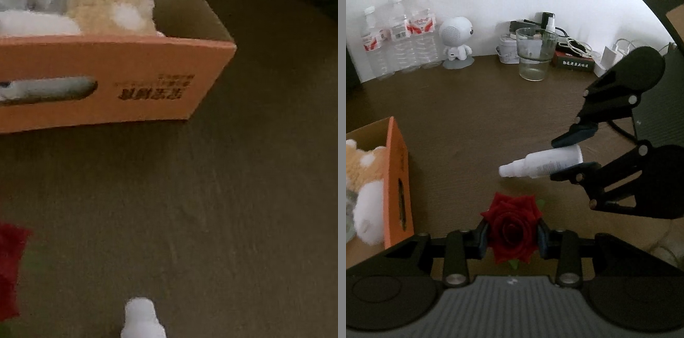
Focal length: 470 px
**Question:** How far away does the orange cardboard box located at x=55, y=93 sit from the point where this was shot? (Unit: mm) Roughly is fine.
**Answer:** I'd estimate 259 mm.

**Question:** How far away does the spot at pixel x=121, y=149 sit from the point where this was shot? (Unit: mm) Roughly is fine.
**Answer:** I'd estimate 292 mm.

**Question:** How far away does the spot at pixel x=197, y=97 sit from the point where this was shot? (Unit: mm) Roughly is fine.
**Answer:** I'd estimate 310 mm.

